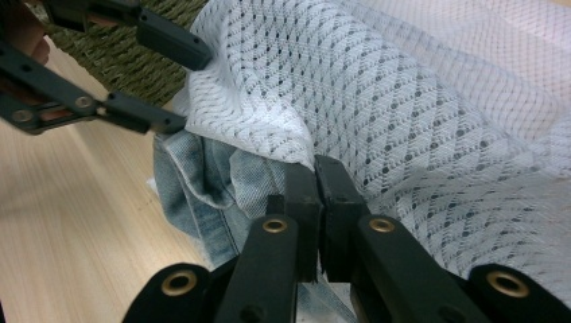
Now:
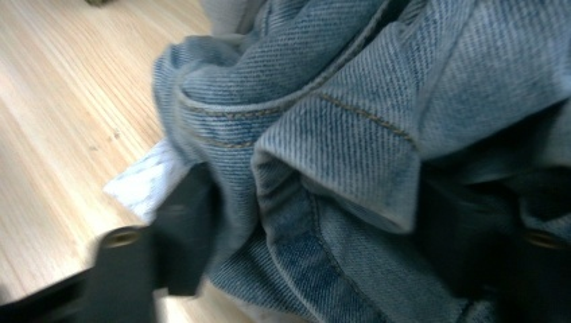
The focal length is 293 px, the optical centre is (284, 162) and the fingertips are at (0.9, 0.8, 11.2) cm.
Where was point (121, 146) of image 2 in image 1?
[153, 207]
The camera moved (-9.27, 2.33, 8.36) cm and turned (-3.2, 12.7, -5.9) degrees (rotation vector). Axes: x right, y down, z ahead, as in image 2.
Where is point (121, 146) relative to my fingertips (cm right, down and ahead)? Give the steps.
Match in image 1: (153, 207)
Lens distortion: small
Without the rotation = (153, 207) rotated by (3.2, -12.7, 5.9) degrees = (62, 176)
Disparity in x = 62 - 121 = -59 px
Pixels from centre = 62 - 284 = -222 px
Depth = (focal length * move right - pixels from centre * move ahead) / disparity = (293 * (-9.27) - (-222) * 8.36) / (-59) = (-2716.11 - (-1855.92)) / (-59) = -860.19 / (-59) = 14.6 cm
Right of the camera = (x - centre x) * depth / focal length = (121 - 284) * 14.6 / 293 = -8.1 cm
Down from the camera = (y - centre y) * depth / focal length = (146 - 162) * 14.6 / 293 = -0.8 cm
From the fingertips = (right, down, depth) - fingertips = (-8.1, -0.8, 14.6) - (0.9, 0.8, 11.2) = (-9.0, -1.6, 3.4) cm
Would closing now pinch that exact spot? no
